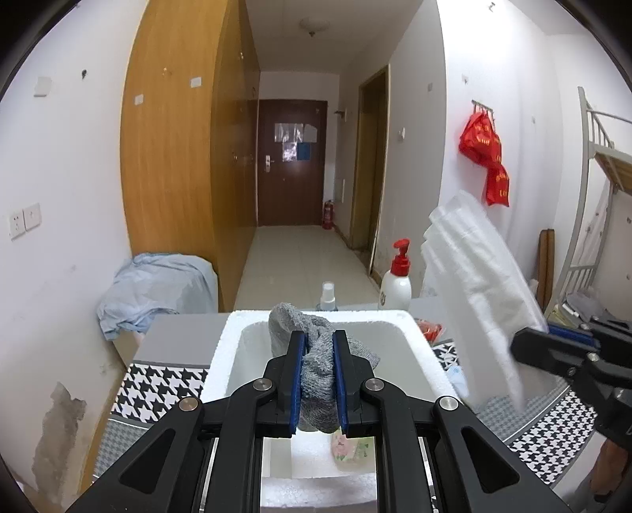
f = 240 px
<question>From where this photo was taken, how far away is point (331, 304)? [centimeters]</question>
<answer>36.1 centimeters</answer>
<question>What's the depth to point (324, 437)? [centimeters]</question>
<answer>24.8 centimeters</answer>
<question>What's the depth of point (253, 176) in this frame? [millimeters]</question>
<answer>3109 millimeters</answer>
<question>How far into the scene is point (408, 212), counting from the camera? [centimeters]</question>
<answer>160.7 centimeters</answer>
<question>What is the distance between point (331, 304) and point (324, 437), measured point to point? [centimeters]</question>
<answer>19.1 centimeters</answer>
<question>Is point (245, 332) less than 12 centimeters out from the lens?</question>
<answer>no</answer>
